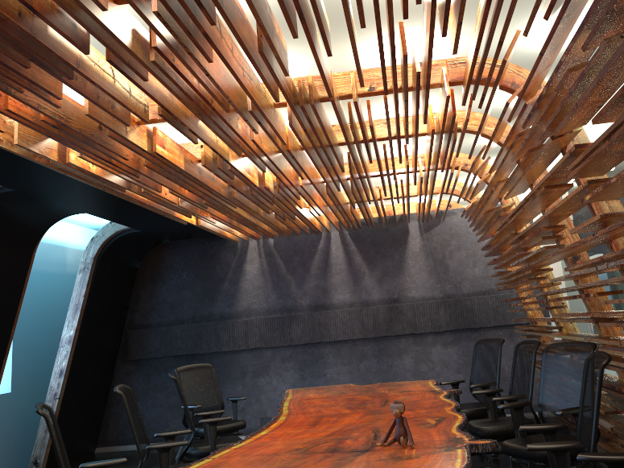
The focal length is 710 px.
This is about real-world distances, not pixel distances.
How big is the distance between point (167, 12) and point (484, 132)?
375cm

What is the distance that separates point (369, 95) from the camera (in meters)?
5.03

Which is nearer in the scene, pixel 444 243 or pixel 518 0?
pixel 518 0

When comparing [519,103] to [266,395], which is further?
[266,395]

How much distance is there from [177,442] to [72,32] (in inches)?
128

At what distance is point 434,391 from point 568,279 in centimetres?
196

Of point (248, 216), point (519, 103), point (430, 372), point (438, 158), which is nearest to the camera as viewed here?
point (519, 103)

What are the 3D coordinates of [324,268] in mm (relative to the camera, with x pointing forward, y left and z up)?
(11236, -189, -524)

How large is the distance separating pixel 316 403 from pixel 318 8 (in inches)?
186

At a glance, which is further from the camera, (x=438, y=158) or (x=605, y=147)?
(x=438, y=158)

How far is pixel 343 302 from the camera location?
11.1 m

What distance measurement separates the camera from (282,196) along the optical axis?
25.4 feet

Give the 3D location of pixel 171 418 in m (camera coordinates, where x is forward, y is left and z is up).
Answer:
(11.30, 2.13, -2.74)

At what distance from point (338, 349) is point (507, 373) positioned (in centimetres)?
249

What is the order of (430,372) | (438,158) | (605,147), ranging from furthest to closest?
1. (430,372)
2. (438,158)
3. (605,147)

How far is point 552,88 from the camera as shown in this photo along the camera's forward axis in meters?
3.97

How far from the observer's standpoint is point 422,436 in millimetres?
4550

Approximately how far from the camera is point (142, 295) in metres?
11.6

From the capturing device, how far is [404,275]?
36.3 ft

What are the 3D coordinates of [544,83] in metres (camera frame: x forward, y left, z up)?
(4.80, -1.62, 1.04)

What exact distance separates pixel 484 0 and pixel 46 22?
2.07m

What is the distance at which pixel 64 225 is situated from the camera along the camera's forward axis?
1182 centimetres

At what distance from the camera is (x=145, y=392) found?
37.4 feet
